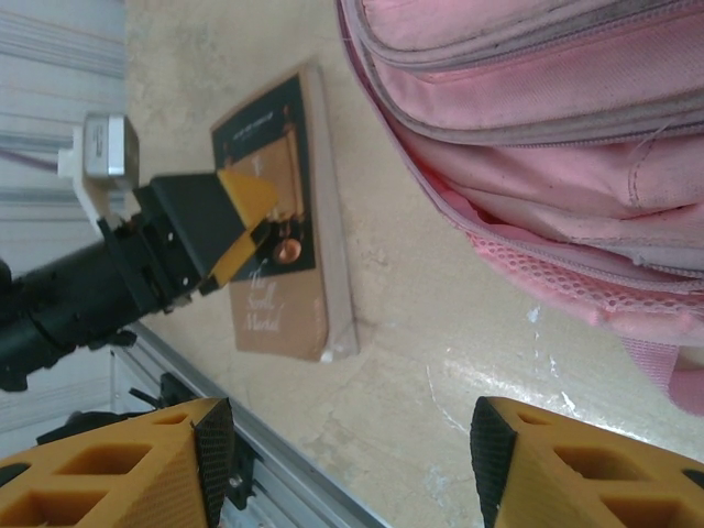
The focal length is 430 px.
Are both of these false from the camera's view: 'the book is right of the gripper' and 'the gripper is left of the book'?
Yes
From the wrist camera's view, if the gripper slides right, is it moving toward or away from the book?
Away from
